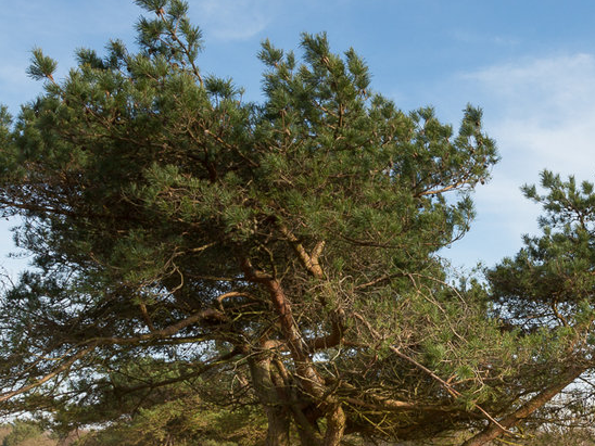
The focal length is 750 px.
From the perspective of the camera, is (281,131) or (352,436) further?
(352,436)

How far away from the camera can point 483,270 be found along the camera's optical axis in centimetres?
1062

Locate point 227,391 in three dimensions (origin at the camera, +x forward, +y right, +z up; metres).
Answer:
(12.63, -1.00, -2.71)

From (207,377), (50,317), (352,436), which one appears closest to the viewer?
(50,317)

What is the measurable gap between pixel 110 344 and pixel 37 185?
2.02 metres

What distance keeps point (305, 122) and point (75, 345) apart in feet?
13.2

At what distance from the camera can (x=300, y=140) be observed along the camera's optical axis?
7.81 metres

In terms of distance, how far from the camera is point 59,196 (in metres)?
9.19

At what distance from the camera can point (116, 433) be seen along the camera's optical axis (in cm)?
2883

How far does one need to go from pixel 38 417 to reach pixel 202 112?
624 cm

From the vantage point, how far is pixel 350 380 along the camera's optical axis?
932 cm

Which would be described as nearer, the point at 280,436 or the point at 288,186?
the point at 288,186

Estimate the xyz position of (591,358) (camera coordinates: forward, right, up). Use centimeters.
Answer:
(854, 355, -165)

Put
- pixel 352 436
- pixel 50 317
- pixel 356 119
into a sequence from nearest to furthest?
pixel 356 119 → pixel 50 317 → pixel 352 436

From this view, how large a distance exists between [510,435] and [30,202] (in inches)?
253

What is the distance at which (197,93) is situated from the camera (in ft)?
24.5

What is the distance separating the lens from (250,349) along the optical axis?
384 inches

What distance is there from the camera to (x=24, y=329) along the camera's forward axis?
31.0ft

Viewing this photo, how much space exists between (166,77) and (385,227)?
246 cm

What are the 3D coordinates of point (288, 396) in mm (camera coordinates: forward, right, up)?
(10714, -59, -2420)

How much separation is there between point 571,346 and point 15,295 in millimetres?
6460

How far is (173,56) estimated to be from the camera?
890cm
